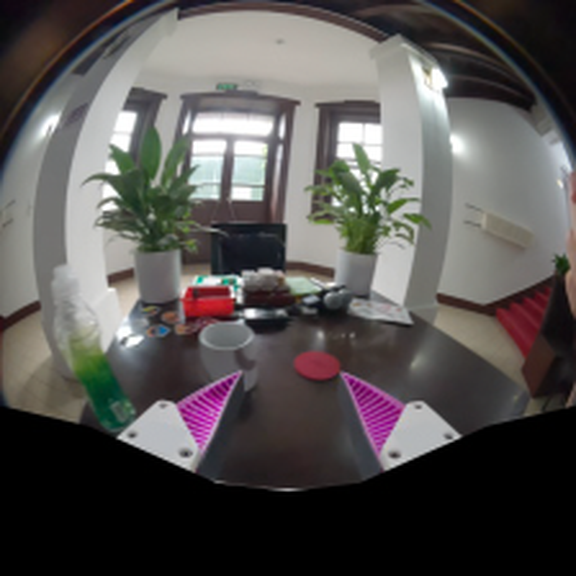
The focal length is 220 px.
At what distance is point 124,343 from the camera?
38.4 cm

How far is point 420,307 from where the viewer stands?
1.41 metres

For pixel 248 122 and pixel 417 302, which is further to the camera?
pixel 248 122

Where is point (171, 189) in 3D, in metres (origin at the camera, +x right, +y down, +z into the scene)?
(-0.328, -0.271, 0.516)

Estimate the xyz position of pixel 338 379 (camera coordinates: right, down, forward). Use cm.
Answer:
(8.9, 16.9, 38.0)

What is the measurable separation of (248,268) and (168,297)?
561mm

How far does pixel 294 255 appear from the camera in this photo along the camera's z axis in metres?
3.78

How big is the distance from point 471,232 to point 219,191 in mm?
4010

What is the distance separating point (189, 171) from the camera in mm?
527

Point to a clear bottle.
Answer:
(86, 348)

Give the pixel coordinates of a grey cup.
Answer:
(227,345)

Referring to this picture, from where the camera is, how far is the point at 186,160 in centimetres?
300.8

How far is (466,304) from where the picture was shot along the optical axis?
2585mm

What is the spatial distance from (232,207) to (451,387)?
150.25 inches

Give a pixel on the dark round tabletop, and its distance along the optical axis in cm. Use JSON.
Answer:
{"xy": [438, 381], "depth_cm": 35.4}

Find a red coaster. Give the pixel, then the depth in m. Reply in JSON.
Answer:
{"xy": [317, 369], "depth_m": 0.403}

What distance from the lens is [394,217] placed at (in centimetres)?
130.6

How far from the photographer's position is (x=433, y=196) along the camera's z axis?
3.843 feet

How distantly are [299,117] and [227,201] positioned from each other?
1.92m

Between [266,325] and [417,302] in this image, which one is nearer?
[266,325]

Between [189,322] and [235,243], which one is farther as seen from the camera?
[235,243]
